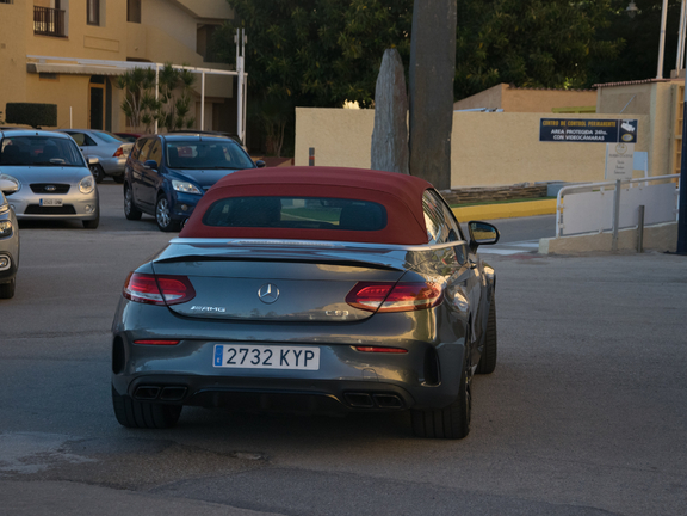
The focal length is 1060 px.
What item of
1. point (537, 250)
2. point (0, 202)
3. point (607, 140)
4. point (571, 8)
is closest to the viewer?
point (0, 202)

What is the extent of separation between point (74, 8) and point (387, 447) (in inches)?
1538

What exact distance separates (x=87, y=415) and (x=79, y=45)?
1501 inches

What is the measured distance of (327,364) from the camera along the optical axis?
518 centimetres

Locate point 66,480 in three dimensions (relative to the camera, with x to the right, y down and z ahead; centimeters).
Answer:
(-130, 104, 501)

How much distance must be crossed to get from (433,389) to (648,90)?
2424 centimetres

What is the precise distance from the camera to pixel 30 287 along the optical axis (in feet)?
38.7

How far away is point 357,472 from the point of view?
5242 millimetres

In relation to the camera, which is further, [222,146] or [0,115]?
[0,115]

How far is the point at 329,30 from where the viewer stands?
3920cm

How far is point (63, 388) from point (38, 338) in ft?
6.30

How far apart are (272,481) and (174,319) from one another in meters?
0.94

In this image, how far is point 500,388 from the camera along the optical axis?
7245mm

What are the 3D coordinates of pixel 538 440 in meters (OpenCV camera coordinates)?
(1.08, 1.01, 5.91)

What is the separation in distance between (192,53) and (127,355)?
4303cm

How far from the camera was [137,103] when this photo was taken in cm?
4013

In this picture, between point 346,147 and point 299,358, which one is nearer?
point 299,358

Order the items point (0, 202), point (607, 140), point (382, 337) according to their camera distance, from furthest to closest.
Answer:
1. point (607, 140)
2. point (0, 202)
3. point (382, 337)

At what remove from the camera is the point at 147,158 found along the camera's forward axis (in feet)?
65.6

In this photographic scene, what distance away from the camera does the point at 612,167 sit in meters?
19.1

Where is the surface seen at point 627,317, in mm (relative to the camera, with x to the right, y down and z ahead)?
(2857, 593, 10661)

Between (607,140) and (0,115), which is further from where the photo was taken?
(0,115)

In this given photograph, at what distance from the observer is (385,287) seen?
5232mm
